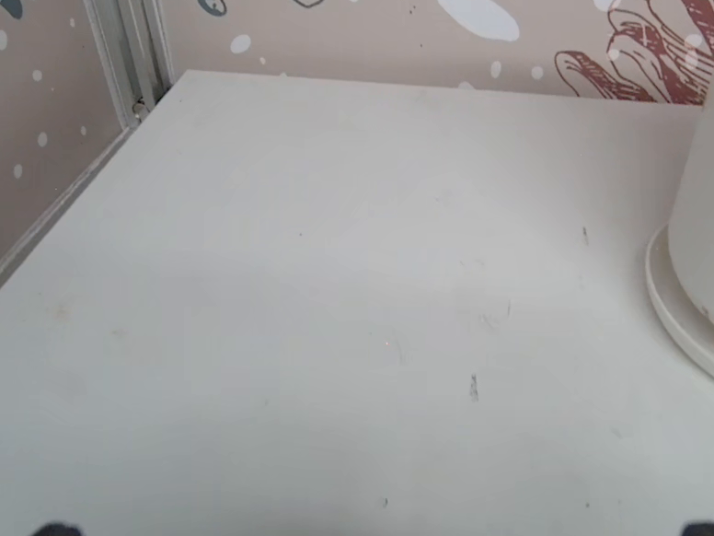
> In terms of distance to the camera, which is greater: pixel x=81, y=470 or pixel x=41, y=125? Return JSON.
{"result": "pixel x=41, y=125"}
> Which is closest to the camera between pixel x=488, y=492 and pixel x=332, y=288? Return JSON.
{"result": "pixel x=488, y=492"}
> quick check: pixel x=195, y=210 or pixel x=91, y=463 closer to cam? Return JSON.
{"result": "pixel x=91, y=463"}
